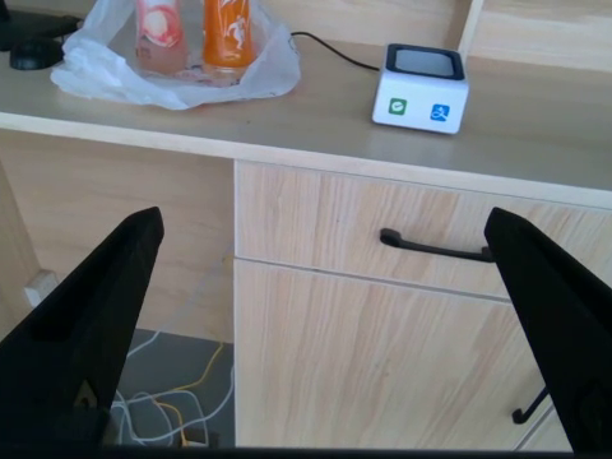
Measured from the camera, the point at (319, 277) is 52.0 cm away.
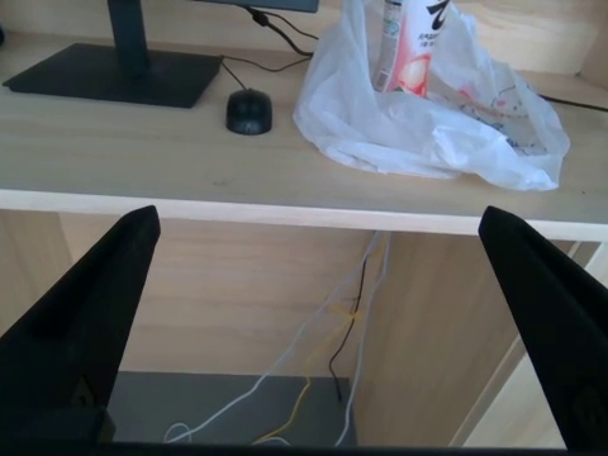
Measured from the camera, the point at (236, 126) is 45.5 cm away.
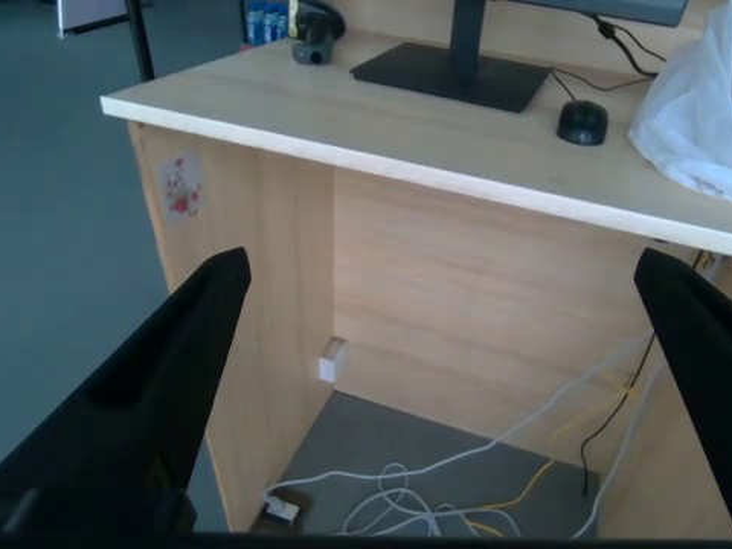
Measured from the camera, the point at (673, 470) is 81.4 cm away.
